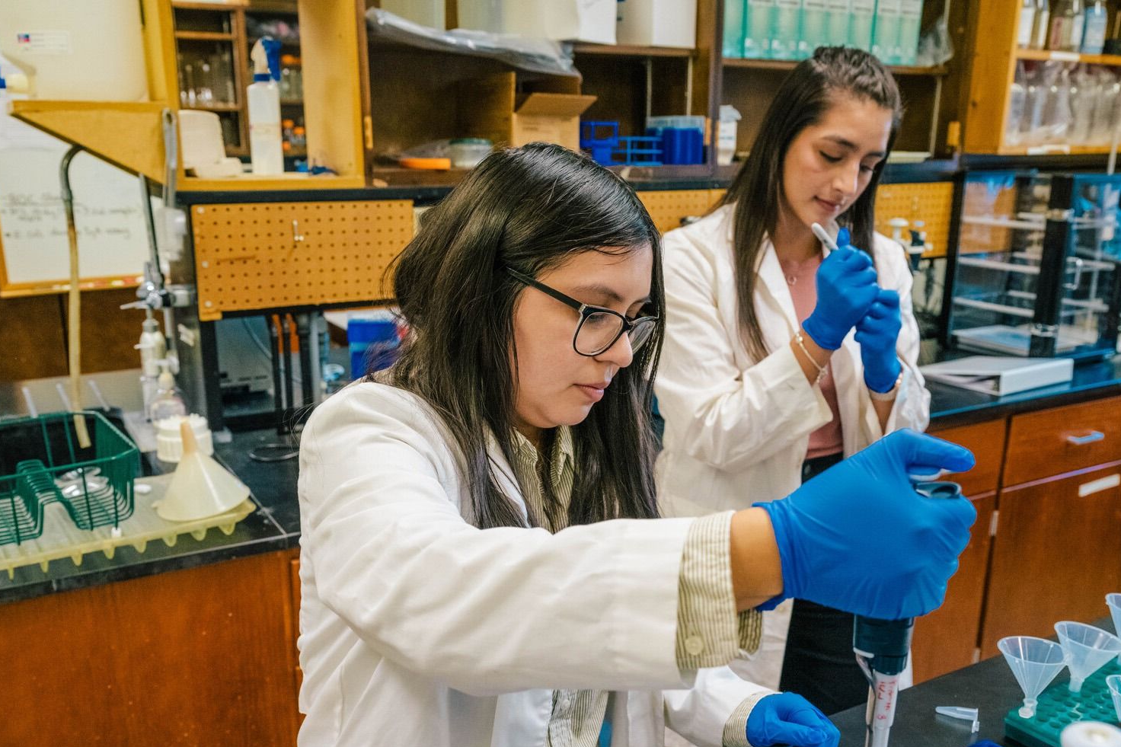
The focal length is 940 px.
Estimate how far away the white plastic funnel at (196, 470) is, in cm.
170.0
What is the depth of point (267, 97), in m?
2.051
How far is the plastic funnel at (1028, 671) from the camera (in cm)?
109.8
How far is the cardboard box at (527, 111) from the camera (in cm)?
238.5
